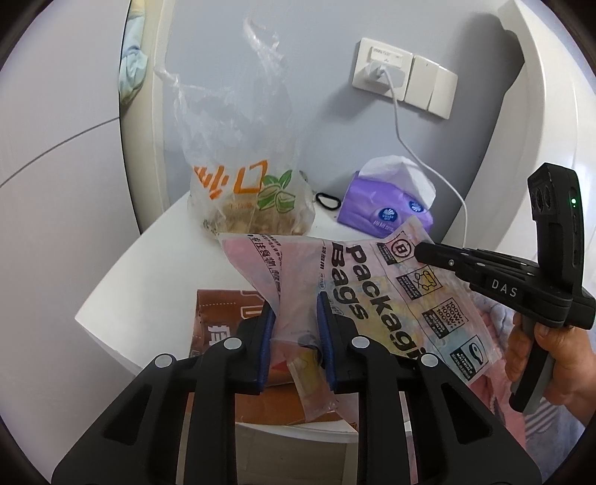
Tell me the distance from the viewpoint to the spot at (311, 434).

Its depth is about 13.2 cm.

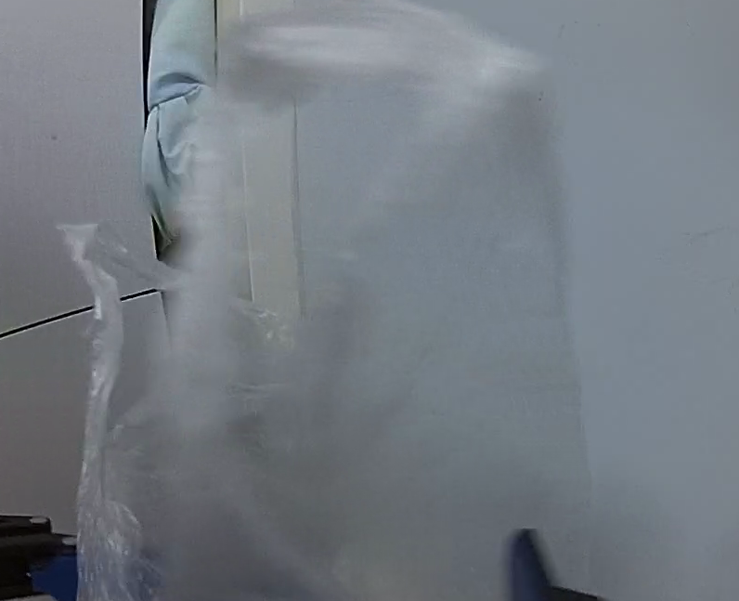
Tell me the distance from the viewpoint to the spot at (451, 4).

Its depth is about 19.1 cm.

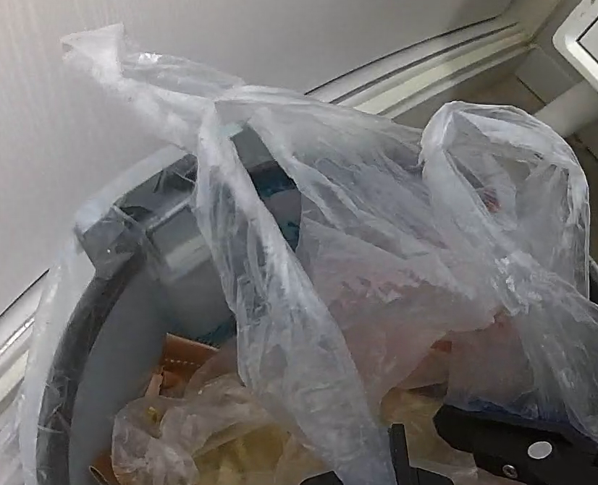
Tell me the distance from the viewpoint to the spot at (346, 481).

Its depth is about 7.6 cm.

